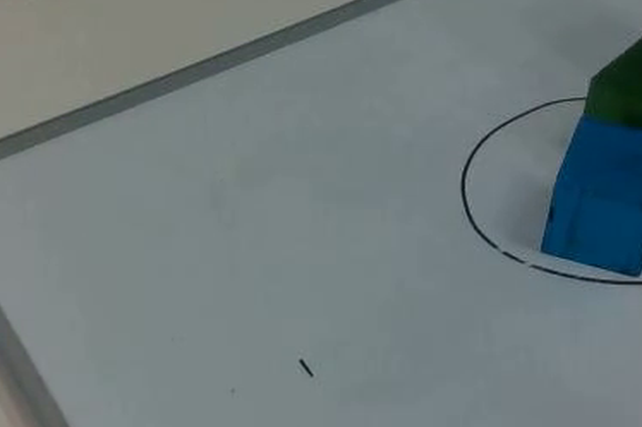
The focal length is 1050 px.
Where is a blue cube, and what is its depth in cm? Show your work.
Position in the image: (618, 168)
Endpoints: (591, 264), (630, 127)
Apparent span = √((630 - 591)² + (264 - 127)²) = 142 px
Actual span ≈ 6.7 cm
Distance from the camera = focal length × actual span / apparent span = 1050 × 6.7 / 142 = 49.5 cm
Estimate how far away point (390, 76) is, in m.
0.626
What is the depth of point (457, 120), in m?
0.596
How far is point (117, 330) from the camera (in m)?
0.506
